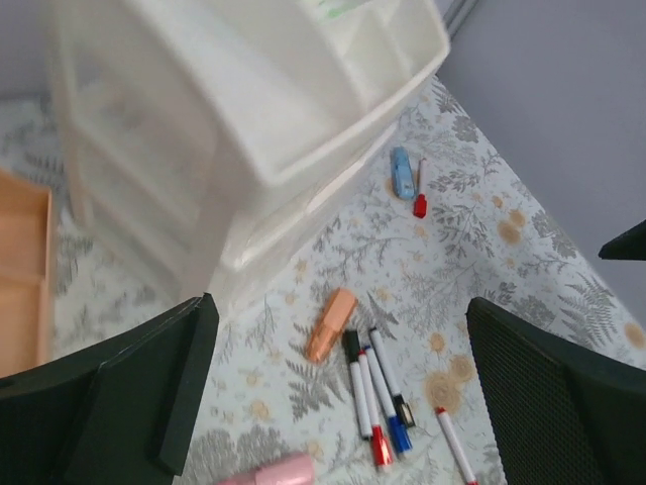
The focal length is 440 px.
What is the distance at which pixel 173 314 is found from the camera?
12.3 centimetres

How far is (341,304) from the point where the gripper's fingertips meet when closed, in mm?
299

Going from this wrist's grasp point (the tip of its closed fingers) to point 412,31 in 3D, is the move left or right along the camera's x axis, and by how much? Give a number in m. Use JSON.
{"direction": "right", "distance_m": 0.064}

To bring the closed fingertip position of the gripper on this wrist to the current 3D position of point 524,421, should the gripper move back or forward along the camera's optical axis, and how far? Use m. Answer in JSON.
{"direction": "back", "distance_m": 0.051}

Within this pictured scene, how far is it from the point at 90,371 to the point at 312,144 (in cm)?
20.6

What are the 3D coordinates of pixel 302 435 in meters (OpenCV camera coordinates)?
(-0.018, 0.170, 0.380)

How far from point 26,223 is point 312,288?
0.860ft

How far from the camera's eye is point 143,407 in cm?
9.8

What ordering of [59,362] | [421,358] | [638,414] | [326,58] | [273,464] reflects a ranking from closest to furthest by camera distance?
[638,414], [59,362], [326,58], [273,464], [421,358]

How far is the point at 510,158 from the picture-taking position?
764mm

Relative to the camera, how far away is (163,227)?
31.7cm

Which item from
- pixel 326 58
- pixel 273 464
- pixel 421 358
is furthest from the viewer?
pixel 421 358

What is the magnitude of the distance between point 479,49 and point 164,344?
0.796m

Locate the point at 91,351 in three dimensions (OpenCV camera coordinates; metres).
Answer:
(-0.051, 0.024, 0.097)

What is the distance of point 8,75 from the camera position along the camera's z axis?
421 mm

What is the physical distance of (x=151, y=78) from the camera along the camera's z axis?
22.1 centimetres

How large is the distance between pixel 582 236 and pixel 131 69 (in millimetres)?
679

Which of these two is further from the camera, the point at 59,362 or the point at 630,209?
the point at 630,209

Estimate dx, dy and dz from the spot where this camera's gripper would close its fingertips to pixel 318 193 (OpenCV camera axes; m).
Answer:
(-0.009, -0.057, 0.183)

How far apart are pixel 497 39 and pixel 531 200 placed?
28.0 cm

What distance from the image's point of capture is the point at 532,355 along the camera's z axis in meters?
0.093

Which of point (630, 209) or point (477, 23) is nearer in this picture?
point (630, 209)

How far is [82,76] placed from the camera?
258mm

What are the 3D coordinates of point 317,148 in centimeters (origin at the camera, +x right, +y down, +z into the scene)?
(-0.3, -5.2, 24.3)

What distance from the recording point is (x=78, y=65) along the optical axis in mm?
253

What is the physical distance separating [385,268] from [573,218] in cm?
38.3

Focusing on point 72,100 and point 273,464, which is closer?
point 72,100
